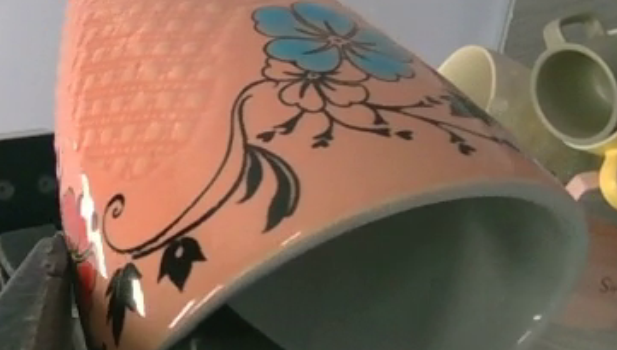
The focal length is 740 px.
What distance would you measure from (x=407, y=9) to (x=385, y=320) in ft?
2.483

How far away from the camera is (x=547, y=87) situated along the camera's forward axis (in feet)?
1.787

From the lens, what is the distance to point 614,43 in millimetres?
509

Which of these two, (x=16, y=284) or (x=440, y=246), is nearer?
(x=16, y=284)

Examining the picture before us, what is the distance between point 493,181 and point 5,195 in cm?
21.9

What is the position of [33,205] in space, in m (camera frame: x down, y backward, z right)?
(0.012, -0.278, -0.108)

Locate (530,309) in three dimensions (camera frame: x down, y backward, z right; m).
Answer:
(0.024, -0.146, 0.039)

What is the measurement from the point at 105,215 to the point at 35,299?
2.0 cm

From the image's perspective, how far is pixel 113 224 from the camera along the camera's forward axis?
0.108 meters

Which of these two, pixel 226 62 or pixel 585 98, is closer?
pixel 226 62

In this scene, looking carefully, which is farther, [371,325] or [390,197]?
[371,325]

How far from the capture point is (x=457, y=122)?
113 millimetres

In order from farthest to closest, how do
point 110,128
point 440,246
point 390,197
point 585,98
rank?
point 585,98 > point 440,246 > point 110,128 > point 390,197

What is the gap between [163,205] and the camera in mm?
105

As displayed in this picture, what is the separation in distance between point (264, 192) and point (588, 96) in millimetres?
473

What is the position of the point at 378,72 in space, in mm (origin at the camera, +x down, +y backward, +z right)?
(-16, -118, 10)

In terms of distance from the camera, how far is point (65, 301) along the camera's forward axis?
0.102 meters

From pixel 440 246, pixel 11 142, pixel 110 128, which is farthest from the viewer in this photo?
pixel 11 142

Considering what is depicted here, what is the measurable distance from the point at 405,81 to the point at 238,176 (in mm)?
32

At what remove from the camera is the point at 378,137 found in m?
0.105

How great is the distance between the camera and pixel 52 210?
0.281 meters

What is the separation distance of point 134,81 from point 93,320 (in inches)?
1.72

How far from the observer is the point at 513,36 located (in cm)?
81.4
